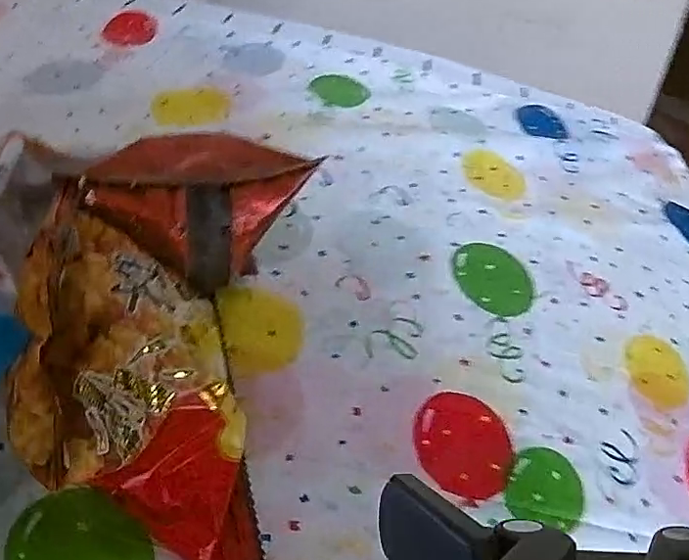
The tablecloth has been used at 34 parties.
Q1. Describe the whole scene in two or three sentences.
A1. A shiny, crumpled snack bag lies on a white tablecloth printed with colourful balloons, streamers and confetti. Part of a dark gripper shows at the bottom edge, and a plain pale surface is visible beyond the table.

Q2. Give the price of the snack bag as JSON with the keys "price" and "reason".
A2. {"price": null, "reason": "The photo doesn't show what the bag cost."}

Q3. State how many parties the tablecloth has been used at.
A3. 34 parties

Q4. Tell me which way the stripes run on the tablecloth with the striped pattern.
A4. The tablecloth isn't striped; it's printed with balloons, streamers and confetti.

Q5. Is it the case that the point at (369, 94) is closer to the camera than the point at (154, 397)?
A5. No.

